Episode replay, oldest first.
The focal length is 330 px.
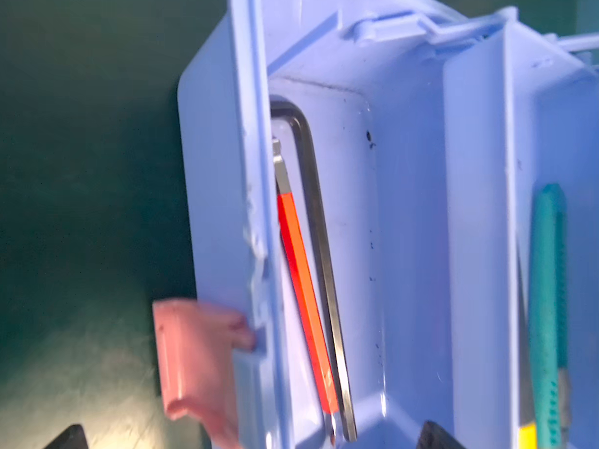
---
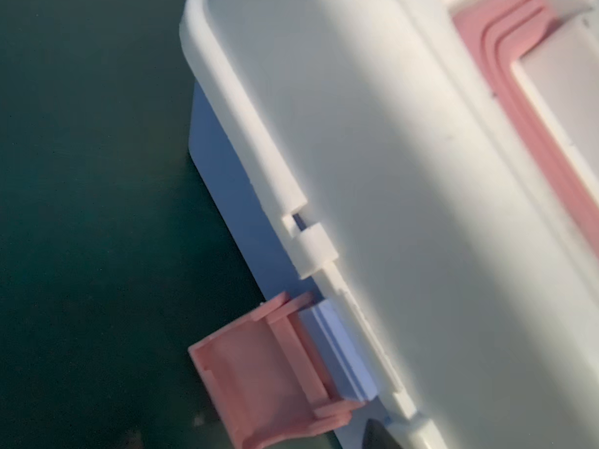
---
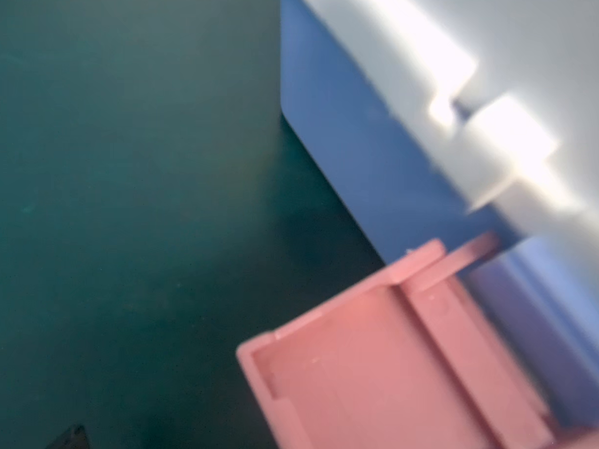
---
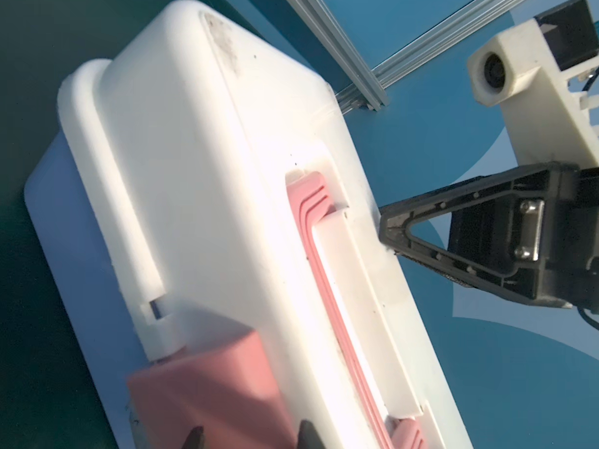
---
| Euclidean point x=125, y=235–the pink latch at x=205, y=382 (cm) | 5.3 |
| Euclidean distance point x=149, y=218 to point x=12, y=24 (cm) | 16.6 |
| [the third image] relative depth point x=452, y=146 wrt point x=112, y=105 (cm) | -8.6 |
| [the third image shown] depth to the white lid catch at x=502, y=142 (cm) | 6.1 |
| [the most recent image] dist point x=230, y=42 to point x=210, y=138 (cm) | 3.7 |
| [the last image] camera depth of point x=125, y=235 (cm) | 10.5 |
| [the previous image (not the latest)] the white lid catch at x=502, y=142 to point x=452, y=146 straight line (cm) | 0.8 |
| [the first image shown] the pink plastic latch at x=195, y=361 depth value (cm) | 12.6 |
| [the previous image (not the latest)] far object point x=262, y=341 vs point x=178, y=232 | point x=178, y=232 |
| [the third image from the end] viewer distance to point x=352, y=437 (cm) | 14.3 |
